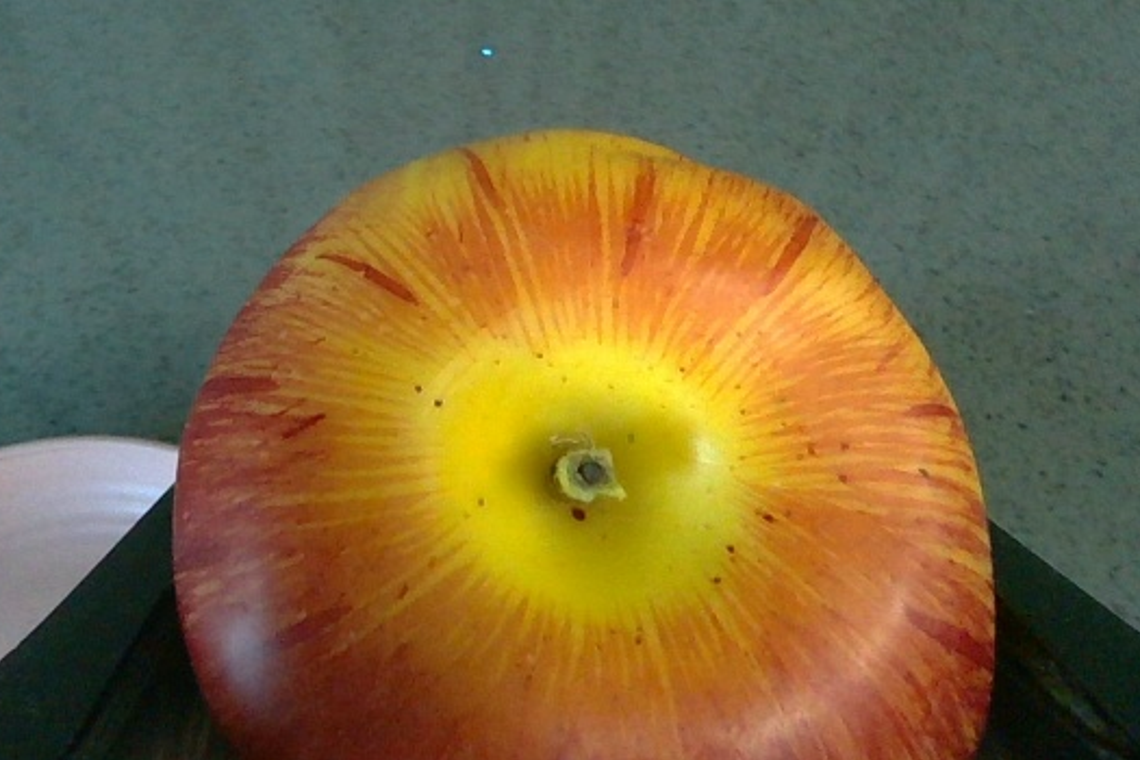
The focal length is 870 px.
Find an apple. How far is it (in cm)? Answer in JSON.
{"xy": [576, 459], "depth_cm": 6.6}
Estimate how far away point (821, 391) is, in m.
0.067
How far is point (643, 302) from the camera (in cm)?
6.9
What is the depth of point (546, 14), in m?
0.414
